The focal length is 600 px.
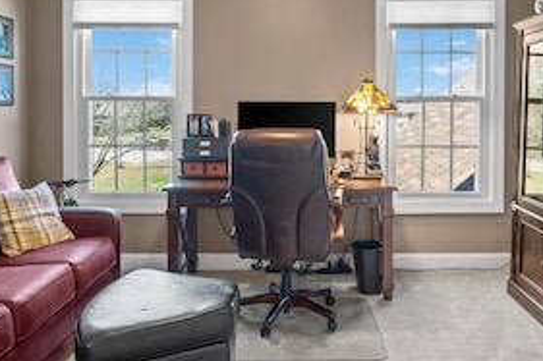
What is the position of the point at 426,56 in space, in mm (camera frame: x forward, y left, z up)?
(4574, -1193, 960)

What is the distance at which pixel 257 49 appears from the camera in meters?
4.49

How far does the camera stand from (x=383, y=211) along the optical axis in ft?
13.0

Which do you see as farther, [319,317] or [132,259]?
[132,259]

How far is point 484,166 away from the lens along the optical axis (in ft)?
15.2

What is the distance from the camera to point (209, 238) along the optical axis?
15.3 ft

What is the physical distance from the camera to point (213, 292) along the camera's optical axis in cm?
275

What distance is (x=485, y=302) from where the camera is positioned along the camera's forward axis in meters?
3.98

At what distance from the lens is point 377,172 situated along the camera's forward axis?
4353 mm

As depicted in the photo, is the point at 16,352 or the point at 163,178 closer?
the point at 16,352

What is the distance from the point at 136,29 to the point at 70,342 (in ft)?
7.76

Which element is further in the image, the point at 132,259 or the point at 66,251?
the point at 132,259

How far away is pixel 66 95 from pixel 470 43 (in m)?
3.11

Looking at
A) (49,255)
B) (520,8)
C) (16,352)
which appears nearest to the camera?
(16,352)

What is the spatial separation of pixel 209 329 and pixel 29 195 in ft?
4.94

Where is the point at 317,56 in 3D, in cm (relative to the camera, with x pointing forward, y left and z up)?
(449, -35, 94)

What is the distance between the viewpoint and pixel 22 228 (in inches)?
130

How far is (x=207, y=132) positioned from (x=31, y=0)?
1.71 m

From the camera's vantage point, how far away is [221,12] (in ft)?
14.6

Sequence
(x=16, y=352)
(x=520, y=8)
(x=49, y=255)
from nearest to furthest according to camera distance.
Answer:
(x=16, y=352) → (x=49, y=255) → (x=520, y=8)

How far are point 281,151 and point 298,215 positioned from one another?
0.37 meters

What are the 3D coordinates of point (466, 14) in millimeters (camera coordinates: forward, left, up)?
(4490, -1489, 1272)

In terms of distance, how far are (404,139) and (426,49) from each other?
718mm
